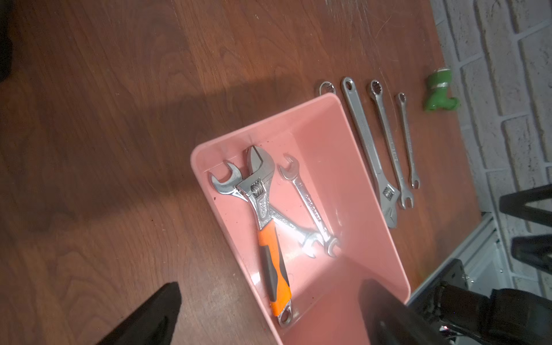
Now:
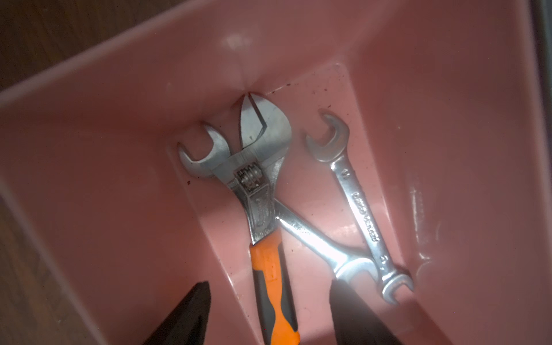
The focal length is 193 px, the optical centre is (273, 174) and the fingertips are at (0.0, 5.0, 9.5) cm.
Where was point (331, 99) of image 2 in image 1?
[288, 149]
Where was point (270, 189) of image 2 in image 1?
[266, 195]
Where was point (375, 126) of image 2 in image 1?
[310, 160]
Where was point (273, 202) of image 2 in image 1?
[268, 204]
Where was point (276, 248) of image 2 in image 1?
[273, 230]
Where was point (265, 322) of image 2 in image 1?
[271, 281]
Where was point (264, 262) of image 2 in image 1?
[268, 239]
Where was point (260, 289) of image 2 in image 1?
[266, 257]
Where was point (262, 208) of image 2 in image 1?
[263, 207]
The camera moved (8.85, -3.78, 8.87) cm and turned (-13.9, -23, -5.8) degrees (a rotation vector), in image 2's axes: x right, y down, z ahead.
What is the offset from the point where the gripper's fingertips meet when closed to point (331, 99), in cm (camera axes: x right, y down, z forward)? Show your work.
In image 1: (288, 149)
Lens distortion: small
Corrected for the turn = (288, 149) rotated by (13.9, 23, 5.8) degrees = (384, 98)
Disparity in x = 384 - 331 = 53 px
Pixels from centre = 384 - 273 = 111 px
Depth = (focal length · move right - pixels from centre · move ahead) / disparity = (193 · 8.85 - 111 · 8.87) / 53 = (1708.05 - 984.57) / 53 = 723.48 / 53 = 13.7 cm
Right of the camera ≈ 4.1 cm
Down from the camera ≈ -4.9 cm
From the fingertips = (right, down, depth) - fingertips = (4.1, -4.9, 13.7) - (0.0, 5.0, 9.5) = (4.1, -9.9, 4.2) cm
Between the fingers? no
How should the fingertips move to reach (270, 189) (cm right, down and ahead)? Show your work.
In image 1: (266, 195)
Lens distortion: small
Corrected for the turn = (266, 195) rotated by (13.9, 23, 5.8) degrees = (347, 151)
Disparity in x = 347 - 270 = 77 px
Pixels from centre = 347 - 273 = 74 px
Depth = (focal length · move right - pixels from centre · move ahead) / disparity = (193 · 8.85 - 74 · 8.87) / 77 = (1708.05 - 656.38) / 77 = 1051.67 / 77 = 13.7 cm
Right of the camera = (x - centre x) · depth / focal length = (270 - 273) · 13.7 / 193 = -0.2 cm
Down from the camera = (y - centre y) · depth / focal length = (189 - 174) · 13.7 / 193 = 1.1 cm
From the fingertips = (right, down, depth) - fingertips = (-0.2, 1.1, 13.7) - (0.0, 5.0, 9.5) = (-0.2, -3.9, 4.2) cm
Between the fingers? no
